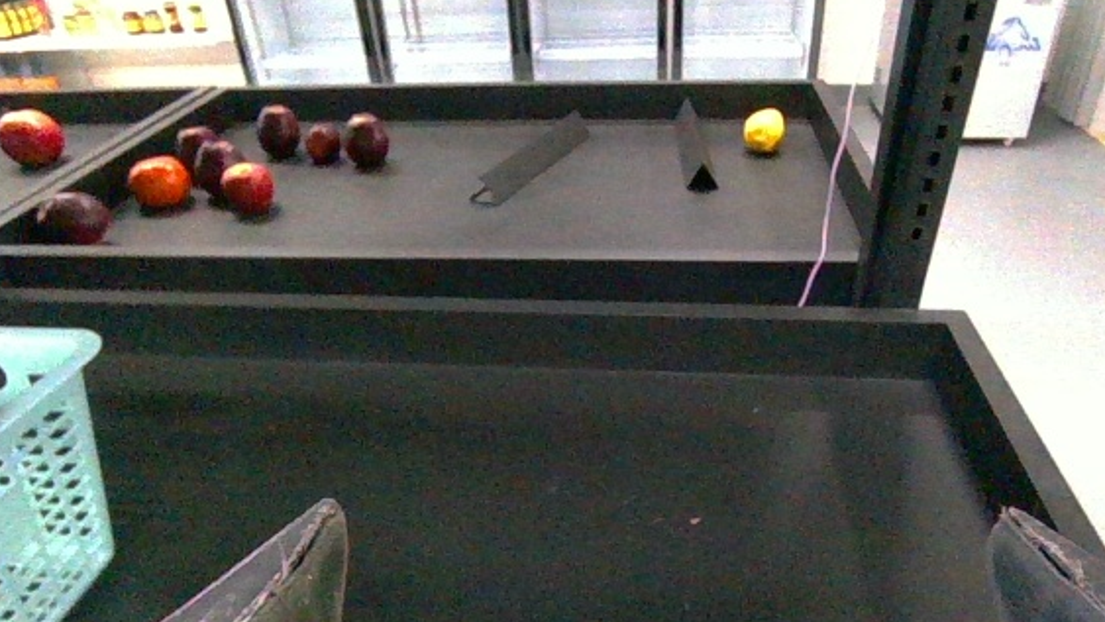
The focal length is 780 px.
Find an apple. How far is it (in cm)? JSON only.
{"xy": [28, 134], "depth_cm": 136.7}
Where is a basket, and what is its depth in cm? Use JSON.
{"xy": [42, 517], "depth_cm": 52.8}
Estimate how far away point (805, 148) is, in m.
1.316
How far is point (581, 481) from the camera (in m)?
0.686
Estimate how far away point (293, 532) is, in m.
0.087
